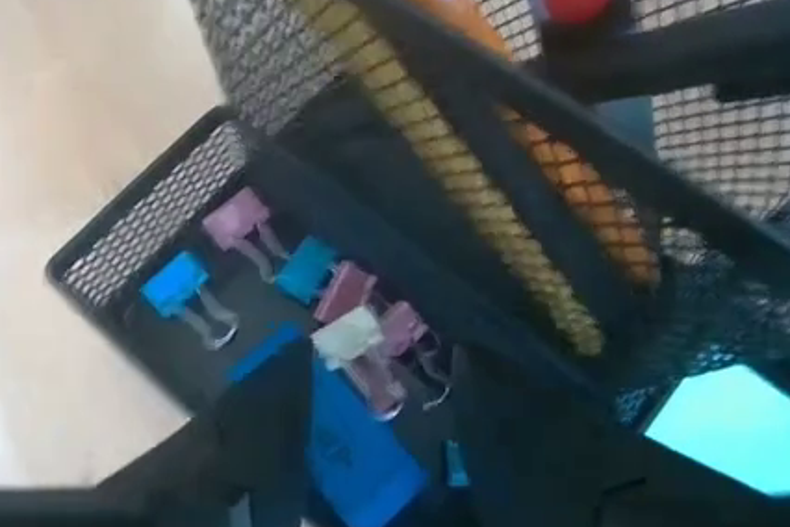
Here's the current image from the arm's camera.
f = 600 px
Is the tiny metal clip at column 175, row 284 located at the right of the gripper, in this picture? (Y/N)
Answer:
N
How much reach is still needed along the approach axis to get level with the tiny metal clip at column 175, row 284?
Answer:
Approx. 4.4 cm
